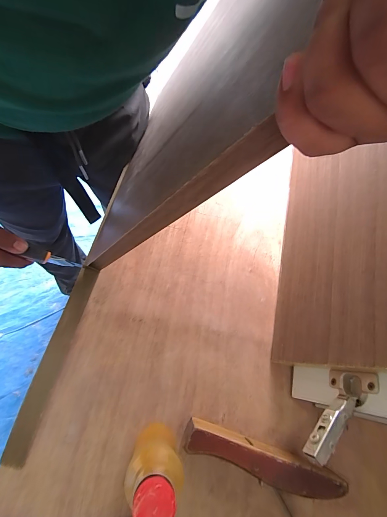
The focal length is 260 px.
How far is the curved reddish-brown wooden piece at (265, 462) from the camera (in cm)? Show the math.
Edges: (183, 433), (347, 494)
True span ≈ 21.6 cm
Span in pixels = sqrt((347 - 183)^2 + (494 - 433)^2) = 175 px
Distance from the camera = focal length * true span / span in pixels = 260 * 21.6 / 175 = 32.1 cm
